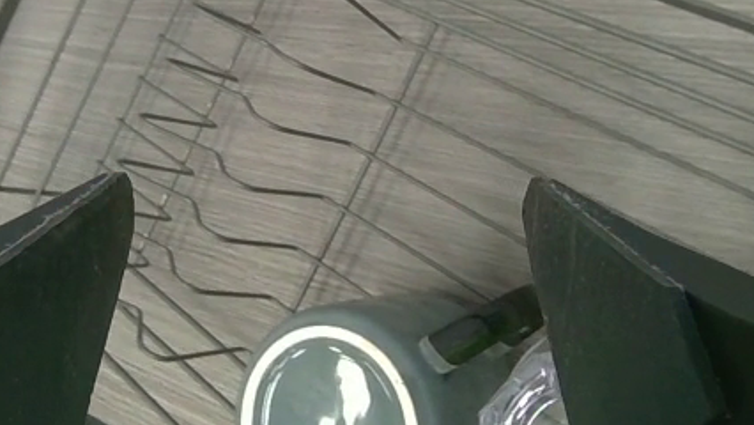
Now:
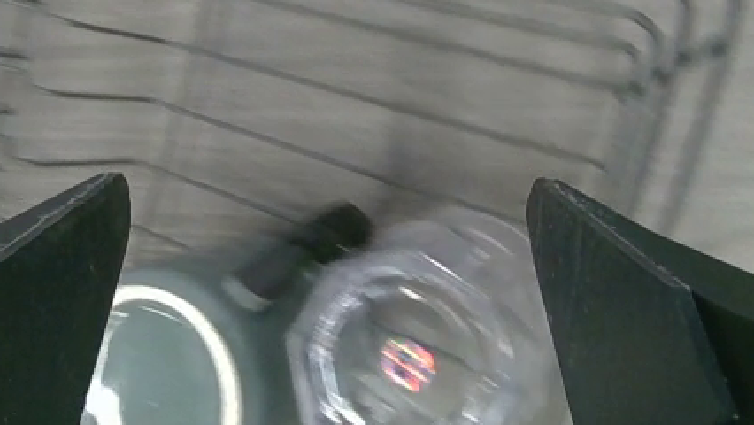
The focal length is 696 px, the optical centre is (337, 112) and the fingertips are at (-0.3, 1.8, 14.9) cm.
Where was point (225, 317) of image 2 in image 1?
[413, 373]
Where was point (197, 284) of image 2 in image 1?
[390, 336]
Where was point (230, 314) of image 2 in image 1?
[417, 371]
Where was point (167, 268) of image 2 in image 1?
[359, 313]
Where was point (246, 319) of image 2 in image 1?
[431, 378]
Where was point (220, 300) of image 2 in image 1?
[410, 355]
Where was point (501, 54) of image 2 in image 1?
[695, 165]
